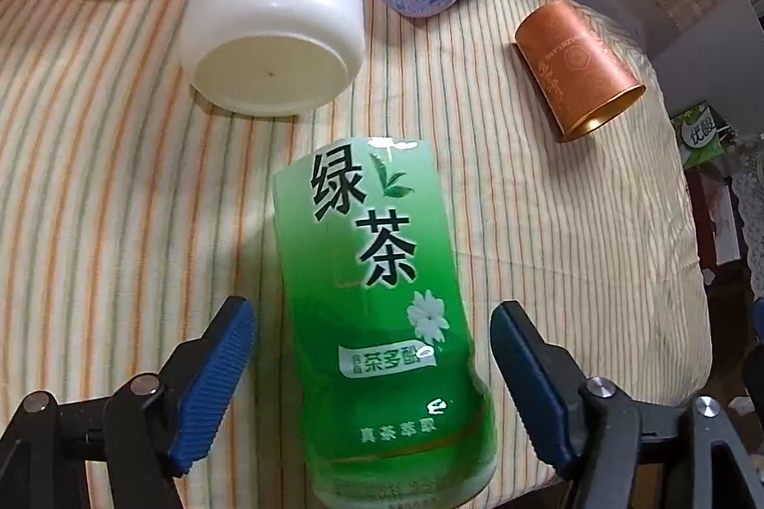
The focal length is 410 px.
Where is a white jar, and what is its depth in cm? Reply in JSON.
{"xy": [273, 37], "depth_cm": 11.2}
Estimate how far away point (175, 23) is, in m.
0.160
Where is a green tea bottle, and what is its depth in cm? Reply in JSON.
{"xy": [397, 421], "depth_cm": 9.4}
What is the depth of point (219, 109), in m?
0.160
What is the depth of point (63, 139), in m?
0.126
